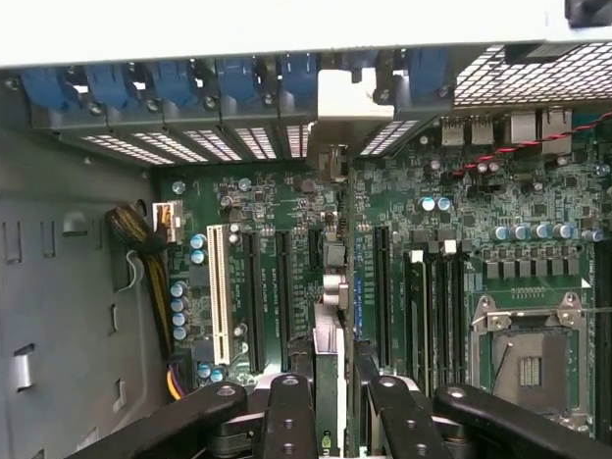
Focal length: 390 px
closer to camera (the spot at pixel (535,87) vs the green motherboard located at (463,210))	the spot at pixel (535,87)
the spot at pixel (255,348) camera distance	243 millimeters
the spot at pixel (590,277) distance from viewpoint	249 millimeters
measured depth of the spot at pixel (377,88)	137 millimeters
the spot at pixel (192,235) depth (from camera)	245 millimeters
Distance (the green motherboard located at (463,210), the spot at pixel (255,348))	159 millimeters
the spot at pixel (575,279) camera depth	249 millimeters
